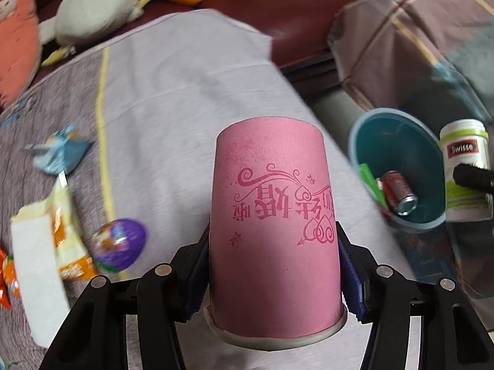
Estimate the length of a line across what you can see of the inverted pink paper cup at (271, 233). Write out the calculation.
Actual size: about 5.2 cm
Edge pixels: (209, 240), (335, 226)
Apparent size = sqrt((335 - 209)^2 + (240 - 226)^2) = 127 px
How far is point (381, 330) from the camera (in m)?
0.046
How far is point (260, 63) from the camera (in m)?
0.316
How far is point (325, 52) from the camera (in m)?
0.596
